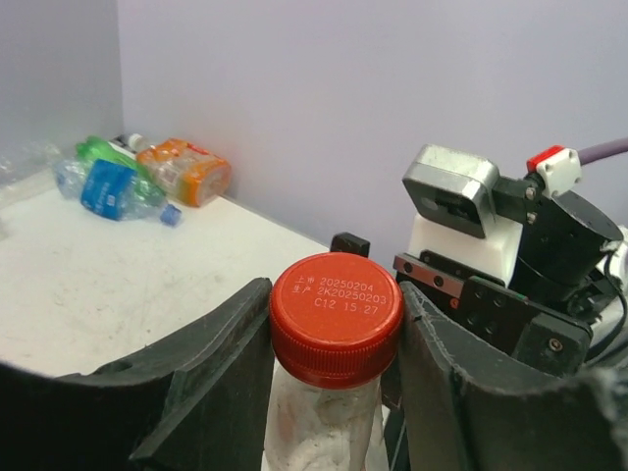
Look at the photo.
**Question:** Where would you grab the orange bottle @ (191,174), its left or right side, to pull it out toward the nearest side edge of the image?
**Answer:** left

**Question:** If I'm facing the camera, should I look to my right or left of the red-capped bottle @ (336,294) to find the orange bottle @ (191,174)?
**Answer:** right

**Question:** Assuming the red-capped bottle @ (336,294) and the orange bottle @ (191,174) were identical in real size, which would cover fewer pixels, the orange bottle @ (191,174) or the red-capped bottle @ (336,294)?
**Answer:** the orange bottle

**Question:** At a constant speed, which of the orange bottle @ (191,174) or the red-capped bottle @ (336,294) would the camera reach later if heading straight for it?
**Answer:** the orange bottle

